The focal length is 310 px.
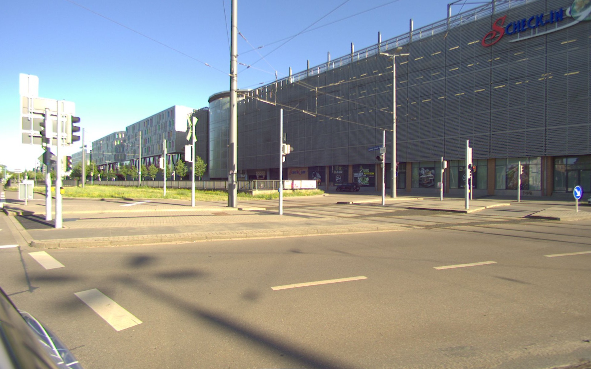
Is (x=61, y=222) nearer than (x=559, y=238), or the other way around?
(x=61, y=222)

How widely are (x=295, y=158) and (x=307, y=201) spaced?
153 feet

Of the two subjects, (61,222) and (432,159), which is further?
(432,159)

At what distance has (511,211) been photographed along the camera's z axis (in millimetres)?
13886

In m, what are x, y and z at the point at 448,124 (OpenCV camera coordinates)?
(21.24, -7.69, 41.36)

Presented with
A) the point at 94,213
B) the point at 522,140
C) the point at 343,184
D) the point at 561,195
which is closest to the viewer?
the point at 94,213

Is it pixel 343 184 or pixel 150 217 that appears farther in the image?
pixel 343 184

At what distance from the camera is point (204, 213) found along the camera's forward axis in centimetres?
995

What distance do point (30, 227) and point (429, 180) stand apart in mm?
45334

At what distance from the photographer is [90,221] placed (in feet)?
24.9

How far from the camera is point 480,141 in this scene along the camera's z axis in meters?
38.6

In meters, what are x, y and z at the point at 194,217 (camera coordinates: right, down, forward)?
(-2.82, 0.96, 8.93)

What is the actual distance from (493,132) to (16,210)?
145ft

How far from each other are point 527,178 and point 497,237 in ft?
119

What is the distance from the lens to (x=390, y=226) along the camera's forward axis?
8.60 meters

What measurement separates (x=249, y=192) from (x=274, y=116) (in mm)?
46005

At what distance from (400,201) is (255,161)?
57.3 metres

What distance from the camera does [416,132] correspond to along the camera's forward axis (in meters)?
44.6

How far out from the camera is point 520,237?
7.37m

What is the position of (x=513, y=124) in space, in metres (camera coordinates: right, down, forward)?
(26.16, -6.72, 36.13)

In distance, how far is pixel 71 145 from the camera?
29.8ft

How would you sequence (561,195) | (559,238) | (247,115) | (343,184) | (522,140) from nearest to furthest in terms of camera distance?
(559,238) → (561,195) → (522,140) → (343,184) → (247,115)

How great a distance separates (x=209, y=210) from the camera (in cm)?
1070
